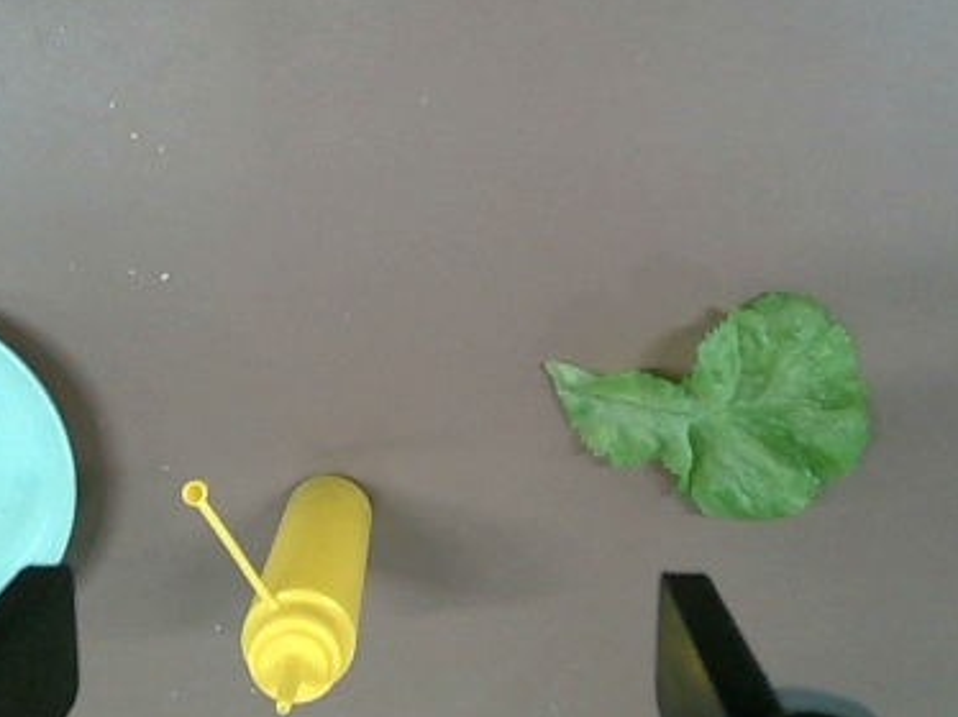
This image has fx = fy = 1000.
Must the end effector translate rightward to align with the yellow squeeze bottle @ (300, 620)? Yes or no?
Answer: no
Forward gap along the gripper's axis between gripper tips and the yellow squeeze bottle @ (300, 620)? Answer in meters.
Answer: I'd say 0.223 meters.
